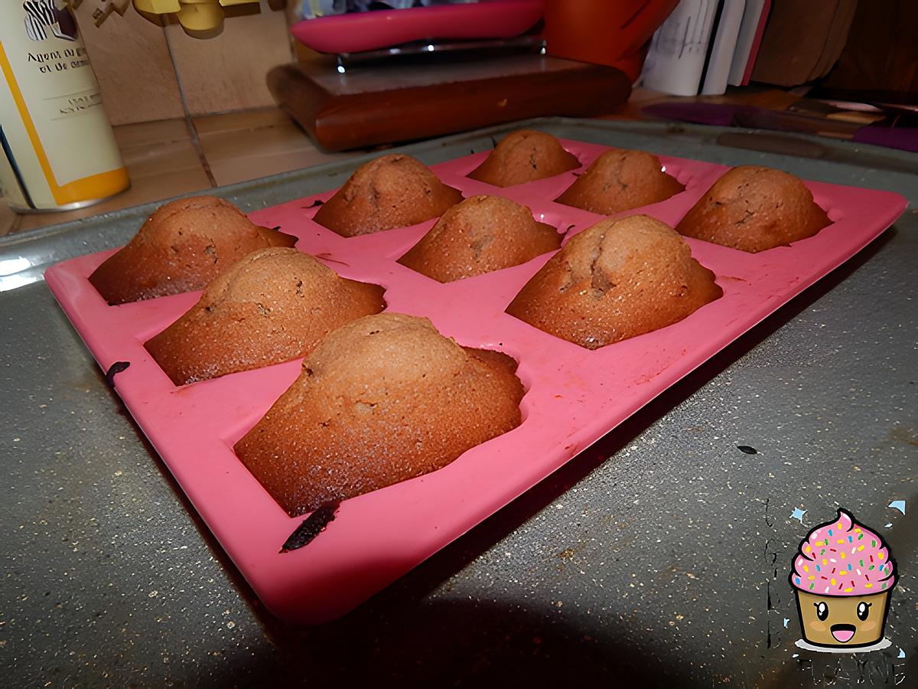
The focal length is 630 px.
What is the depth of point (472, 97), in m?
0.41
